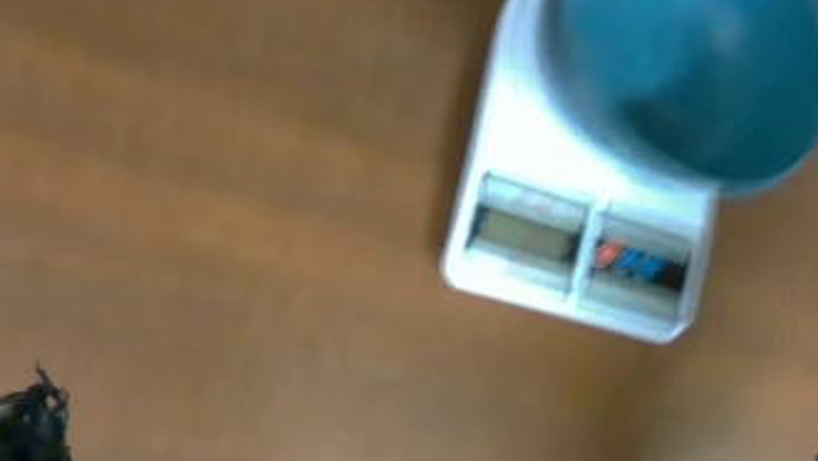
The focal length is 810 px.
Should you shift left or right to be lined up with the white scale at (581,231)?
Right
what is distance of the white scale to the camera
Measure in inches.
17.5 inches
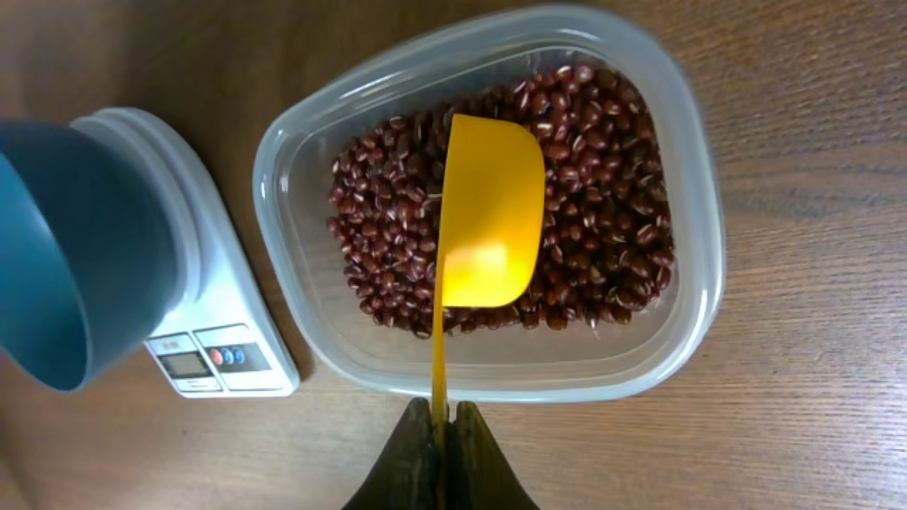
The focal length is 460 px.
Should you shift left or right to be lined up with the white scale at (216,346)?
Left
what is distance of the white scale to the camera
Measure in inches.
13.1 inches
